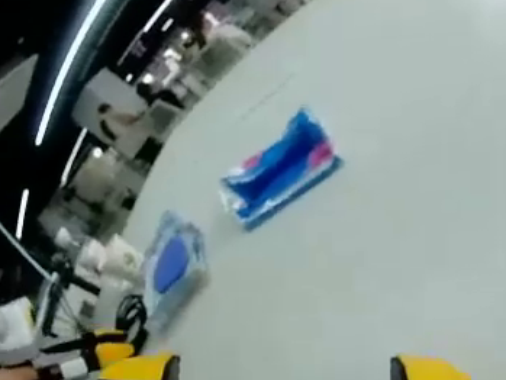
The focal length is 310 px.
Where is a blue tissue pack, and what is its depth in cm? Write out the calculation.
Pixel: (279, 168)
Endpoints: (233, 214), (324, 132)
Size in pixels = sqrt((324 - 233)^2 + (214 - 132)^2) = 122 px
Real size ≈ 12.7 cm
Depth = focal length * real size / size in pixels = 310 * 12.7 / 122 = 32.3 cm
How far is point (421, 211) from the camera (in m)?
0.177
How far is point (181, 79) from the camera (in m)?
3.363
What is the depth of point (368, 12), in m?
0.425
